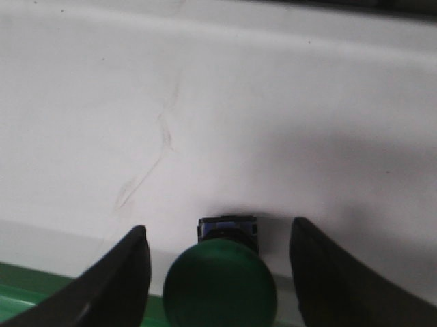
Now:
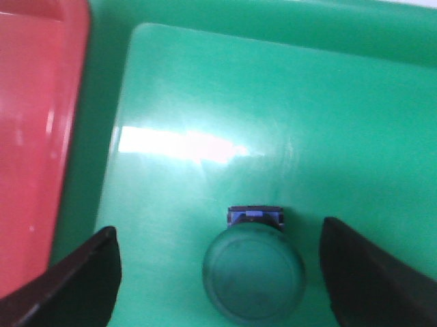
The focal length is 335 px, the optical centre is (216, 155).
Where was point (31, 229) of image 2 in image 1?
out of view
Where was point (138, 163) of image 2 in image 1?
out of view
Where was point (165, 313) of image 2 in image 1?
out of view
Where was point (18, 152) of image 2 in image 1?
out of view
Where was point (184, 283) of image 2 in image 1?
out of view
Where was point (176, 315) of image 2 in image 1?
out of view
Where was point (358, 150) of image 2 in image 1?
out of view
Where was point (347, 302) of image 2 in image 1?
on the gripper
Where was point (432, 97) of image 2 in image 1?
out of view
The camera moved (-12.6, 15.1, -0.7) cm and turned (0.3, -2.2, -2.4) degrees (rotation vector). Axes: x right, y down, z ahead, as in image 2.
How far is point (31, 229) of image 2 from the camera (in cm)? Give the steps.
In image 1: out of view, so can't triangulate
Estimated depth ≈ 18.3 cm
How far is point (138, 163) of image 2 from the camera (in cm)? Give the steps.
In image 1: out of view, so can't triangulate
Estimated depth ≈ 20.9 cm
